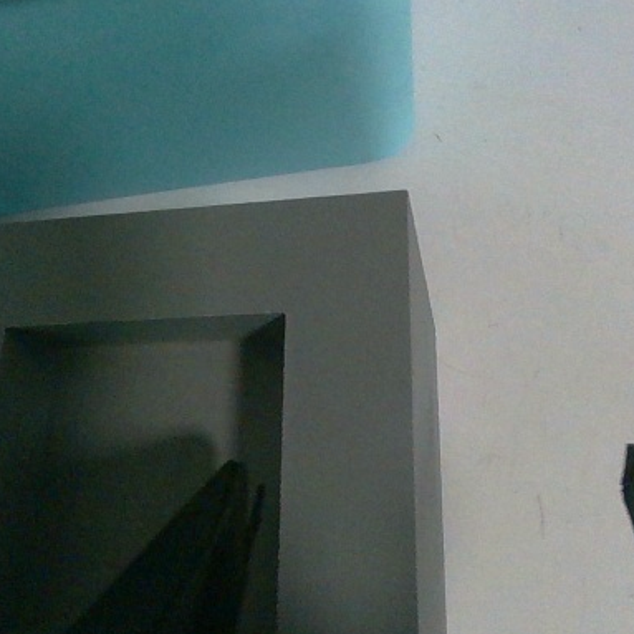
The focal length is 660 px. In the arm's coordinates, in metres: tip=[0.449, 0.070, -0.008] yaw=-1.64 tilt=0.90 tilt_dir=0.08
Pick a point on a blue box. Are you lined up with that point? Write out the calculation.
Blue box: at (20, 65)
Spot straight below the gripper: (407, 470)
Gap right in the image ≈ -0.083 m
Gap up in the image ≈ 0.087 m
Image right, in the arm's axes = (cos(yaw), sin(yaw)) = (cos(-1.64), sin(-1.64)) = (-0.069, -0.998)
Image up, in the arm's axes = (-sin(yaw), cos(yaw)) = (0.998, -0.069)
Move = gap right × image right + gap up × image up = -0.083 × (-0.069, -0.998) + 0.087 × (0.998, -0.069) = (0.093, 0.077) m
Goal = tip + move = (0.449, 0.070) + (0.093, 0.077) = (0.542, 0.147) m
Distance to move = √(0.093² + 0.077²) = 0.121 m
Lined up (within 0.02 m)? 0.121 ≥ 0.02, so no
